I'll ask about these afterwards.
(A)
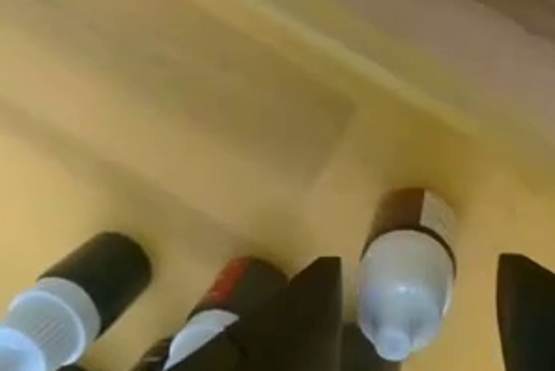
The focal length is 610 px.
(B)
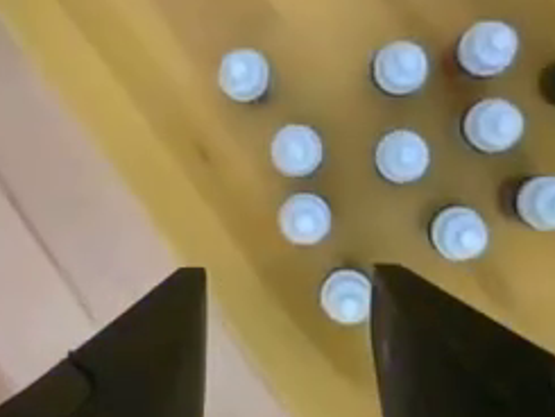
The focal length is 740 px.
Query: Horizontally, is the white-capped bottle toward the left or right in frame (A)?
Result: Right
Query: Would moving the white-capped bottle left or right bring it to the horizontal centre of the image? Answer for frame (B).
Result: Left
